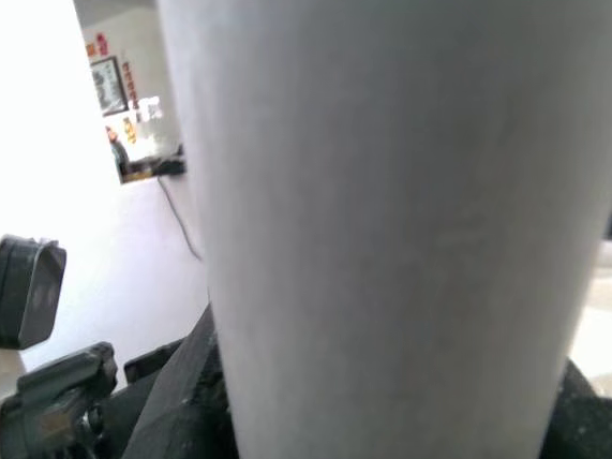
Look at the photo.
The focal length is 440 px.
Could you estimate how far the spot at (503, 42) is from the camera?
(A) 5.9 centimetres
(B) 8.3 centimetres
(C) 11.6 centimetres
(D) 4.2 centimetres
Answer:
D
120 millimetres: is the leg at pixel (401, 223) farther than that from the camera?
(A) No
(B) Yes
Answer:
A
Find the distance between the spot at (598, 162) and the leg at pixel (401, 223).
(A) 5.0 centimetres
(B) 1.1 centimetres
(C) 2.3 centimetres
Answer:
C
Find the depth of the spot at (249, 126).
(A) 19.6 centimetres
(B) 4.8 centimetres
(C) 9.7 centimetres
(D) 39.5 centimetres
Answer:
B
